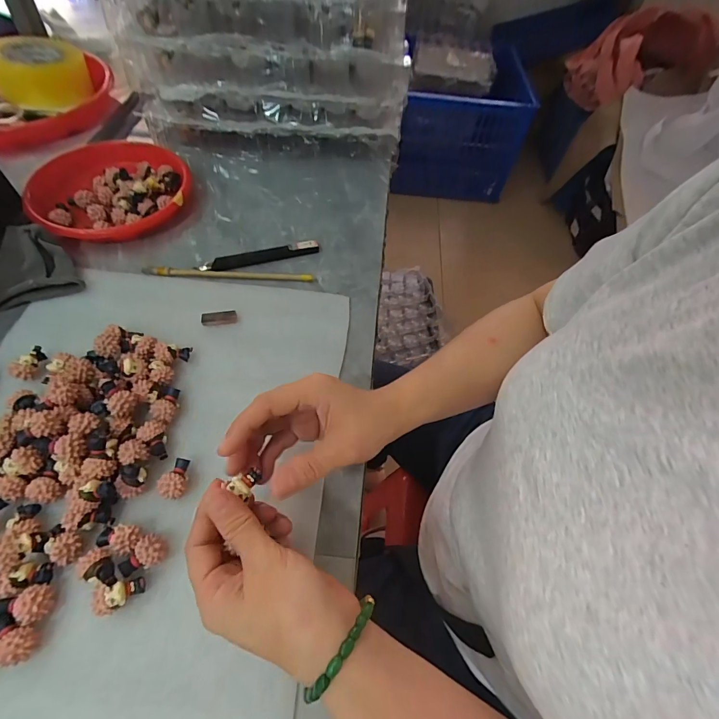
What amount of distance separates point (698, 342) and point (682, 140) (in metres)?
1.833

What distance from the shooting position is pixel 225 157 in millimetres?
549

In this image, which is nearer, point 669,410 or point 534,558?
point 669,410

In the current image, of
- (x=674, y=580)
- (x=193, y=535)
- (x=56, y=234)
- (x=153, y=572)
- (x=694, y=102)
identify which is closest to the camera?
(x=674, y=580)

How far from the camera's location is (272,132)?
52.8 cm

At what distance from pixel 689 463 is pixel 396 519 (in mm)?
529

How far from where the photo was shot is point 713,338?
0.528ft

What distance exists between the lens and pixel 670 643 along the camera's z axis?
0.454ft

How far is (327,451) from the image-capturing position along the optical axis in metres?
0.245

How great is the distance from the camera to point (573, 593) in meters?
0.176

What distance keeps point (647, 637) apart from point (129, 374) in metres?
0.360

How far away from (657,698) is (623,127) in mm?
1911

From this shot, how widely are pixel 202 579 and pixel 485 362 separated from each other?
0.256 metres

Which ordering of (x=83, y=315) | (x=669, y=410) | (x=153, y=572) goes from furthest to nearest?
(x=83, y=315)
(x=153, y=572)
(x=669, y=410)

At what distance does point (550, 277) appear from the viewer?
91.28 inches

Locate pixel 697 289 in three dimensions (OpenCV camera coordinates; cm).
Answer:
(16.1, -3.3, 18.2)

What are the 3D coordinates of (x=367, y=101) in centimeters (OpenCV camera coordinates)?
(1.1, -34.2, 50.5)

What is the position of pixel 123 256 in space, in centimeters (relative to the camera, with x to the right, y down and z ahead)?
(-26.6, -11.6, 42.9)

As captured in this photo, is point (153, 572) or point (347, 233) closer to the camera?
point (153, 572)

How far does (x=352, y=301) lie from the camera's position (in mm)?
414

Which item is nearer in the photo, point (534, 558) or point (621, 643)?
point (621, 643)

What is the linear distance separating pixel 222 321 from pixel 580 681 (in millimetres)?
364

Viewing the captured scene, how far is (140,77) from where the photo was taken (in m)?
0.488
